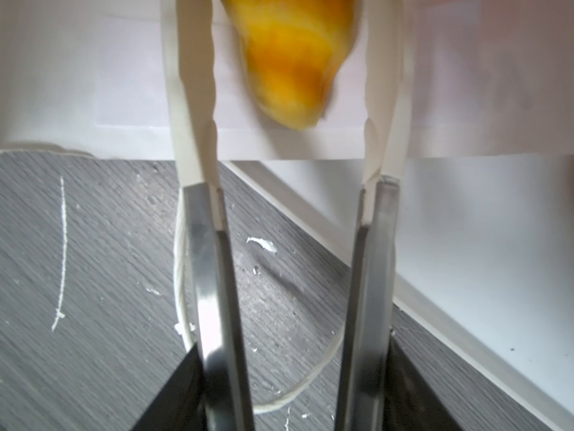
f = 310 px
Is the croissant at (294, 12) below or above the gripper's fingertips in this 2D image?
above
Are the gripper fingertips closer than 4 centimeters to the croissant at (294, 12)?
no
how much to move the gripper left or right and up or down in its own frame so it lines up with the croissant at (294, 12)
right 0.1 centimeters, then up 8.5 centimeters
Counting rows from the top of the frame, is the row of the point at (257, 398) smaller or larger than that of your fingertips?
larger
